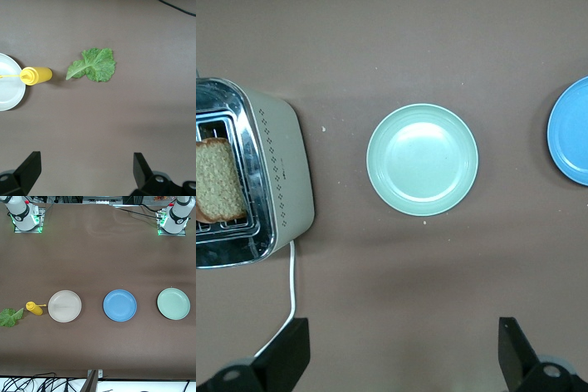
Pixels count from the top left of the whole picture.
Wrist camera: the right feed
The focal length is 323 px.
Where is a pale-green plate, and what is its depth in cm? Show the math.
Position in the image: (421, 159)
Edge pixels: (422, 104), (422, 216)
Span in the image = 216 - 104 = 112 px
Real span: about 20.0 cm
Distance = focal length * real span / span in the image = 323 * 20.0 / 112 = 57.7 cm
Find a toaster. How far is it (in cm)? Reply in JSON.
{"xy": [282, 178], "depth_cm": 47.3}
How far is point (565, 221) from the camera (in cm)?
61.7
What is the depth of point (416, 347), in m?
0.660
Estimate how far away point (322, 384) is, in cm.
67.4
